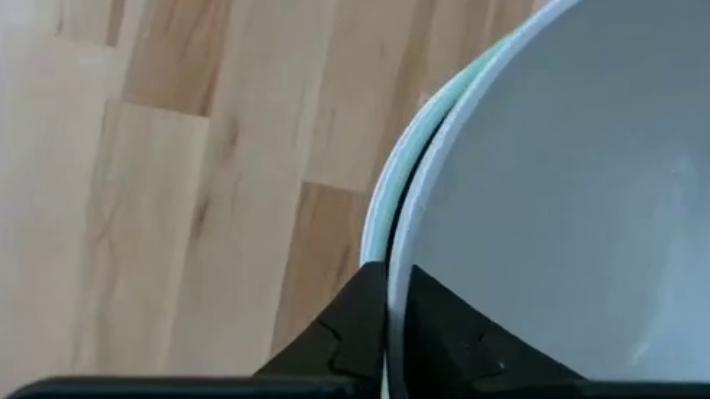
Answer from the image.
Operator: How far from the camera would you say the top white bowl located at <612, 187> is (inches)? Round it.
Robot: 5 inches
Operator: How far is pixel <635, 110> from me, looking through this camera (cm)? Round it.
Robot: 12 centimeters
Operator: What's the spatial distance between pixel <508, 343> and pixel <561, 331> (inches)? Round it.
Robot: 3 inches
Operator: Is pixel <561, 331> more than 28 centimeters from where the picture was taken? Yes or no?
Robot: No
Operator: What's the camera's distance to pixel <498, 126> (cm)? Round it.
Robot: 11 centimeters
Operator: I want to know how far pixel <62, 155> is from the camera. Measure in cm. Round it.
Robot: 20 centimeters
